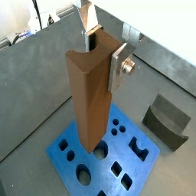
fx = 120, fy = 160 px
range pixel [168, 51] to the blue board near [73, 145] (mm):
510
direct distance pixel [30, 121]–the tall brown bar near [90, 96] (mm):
340
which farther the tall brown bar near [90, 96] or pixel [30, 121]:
pixel [30, 121]
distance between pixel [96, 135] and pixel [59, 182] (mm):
217
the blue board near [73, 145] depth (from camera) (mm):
335
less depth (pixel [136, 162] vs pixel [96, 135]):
pixel [96, 135]
